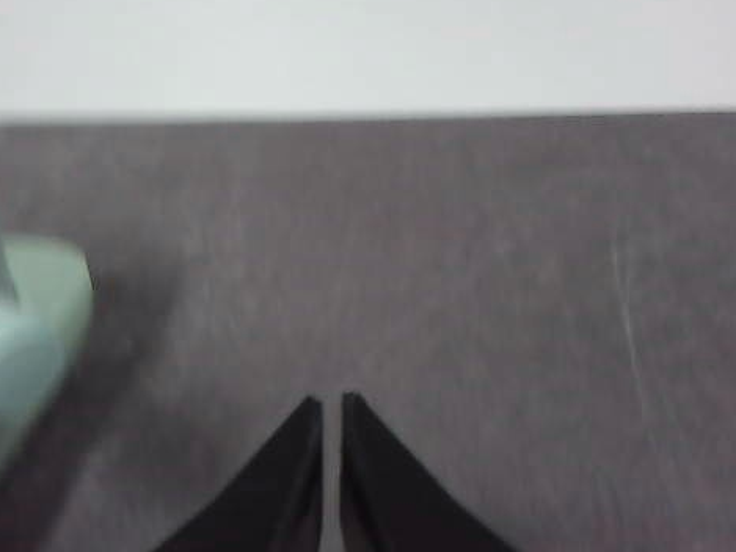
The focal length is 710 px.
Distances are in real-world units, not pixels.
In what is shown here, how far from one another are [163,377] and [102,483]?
70 millimetres

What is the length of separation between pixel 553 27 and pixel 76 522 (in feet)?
1.888

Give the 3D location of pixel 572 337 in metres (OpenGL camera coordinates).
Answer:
(0.108, -0.033, -0.385)

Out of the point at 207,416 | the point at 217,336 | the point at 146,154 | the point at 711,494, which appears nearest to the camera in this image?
the point at 711,494

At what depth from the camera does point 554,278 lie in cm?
43.6

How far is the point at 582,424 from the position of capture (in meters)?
0.329

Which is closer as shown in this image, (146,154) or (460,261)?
(460,261)

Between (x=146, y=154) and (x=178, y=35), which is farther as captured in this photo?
(x=178, y=35)

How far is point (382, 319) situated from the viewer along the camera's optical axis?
399 millimetres

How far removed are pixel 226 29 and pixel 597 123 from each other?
363 millimetres

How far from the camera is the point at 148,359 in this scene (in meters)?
0.366

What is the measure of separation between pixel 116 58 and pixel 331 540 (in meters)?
0.566

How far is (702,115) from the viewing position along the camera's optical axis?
27.39 inches

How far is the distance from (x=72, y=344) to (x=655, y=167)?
46.8 cm

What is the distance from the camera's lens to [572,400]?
34.2 centimetres

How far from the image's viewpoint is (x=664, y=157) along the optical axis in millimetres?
603

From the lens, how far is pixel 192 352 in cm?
37.1

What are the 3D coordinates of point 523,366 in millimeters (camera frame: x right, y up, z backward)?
(78, -45, -364)

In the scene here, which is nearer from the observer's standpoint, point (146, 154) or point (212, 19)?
point (146, 154)

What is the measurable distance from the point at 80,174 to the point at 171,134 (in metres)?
0.111

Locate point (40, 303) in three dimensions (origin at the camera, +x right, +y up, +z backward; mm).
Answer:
(-148, -12, -313)

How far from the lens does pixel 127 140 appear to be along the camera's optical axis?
64.5 cm

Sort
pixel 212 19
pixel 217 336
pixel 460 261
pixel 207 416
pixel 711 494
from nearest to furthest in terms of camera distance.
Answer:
pixel 711 494
pixel 207 416
pixel 217 336
pixel 460 261
pixel 212 19
